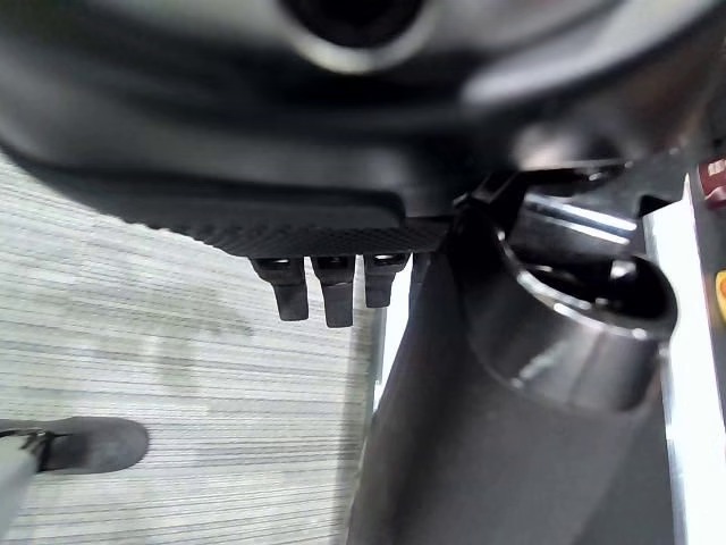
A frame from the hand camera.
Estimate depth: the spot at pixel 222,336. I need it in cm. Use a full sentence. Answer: From the viewpoint of this photo, the spot at pixel 222,336 is 58.0 cm away.
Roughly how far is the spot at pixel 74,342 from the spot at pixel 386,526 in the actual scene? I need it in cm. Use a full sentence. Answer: A straight line from the spot at pixel 74,342 to the spot at pixel 386,526 would be 59.0 cm long.
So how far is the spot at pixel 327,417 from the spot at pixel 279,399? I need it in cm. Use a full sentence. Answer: The 3D distance between the spot at pixel 327,417 and the spot at pixel 279,399 comes to 10.8 cm.
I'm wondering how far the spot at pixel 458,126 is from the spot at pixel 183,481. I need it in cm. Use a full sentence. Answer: Between the spot at pixel 183,481 and the spot at pixel 458,126, the distance is 66.1 cm.
